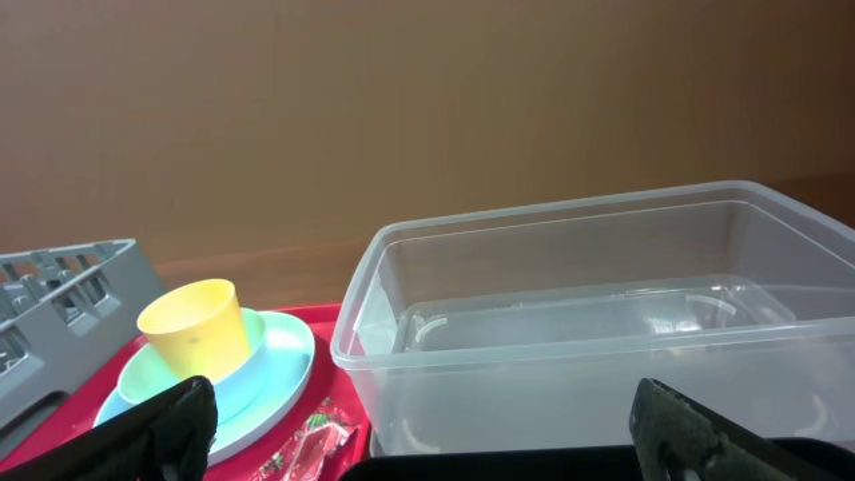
fingertips → the cup at x=189, y=322:
31.5 cm
distance, fingertips to the bowl at x=147, y=378:
37.2 cm
the red tray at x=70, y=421 left/right from fingers:
Left: 31.6 cm
TCP to the red tray along tool axis:
20.6 cm
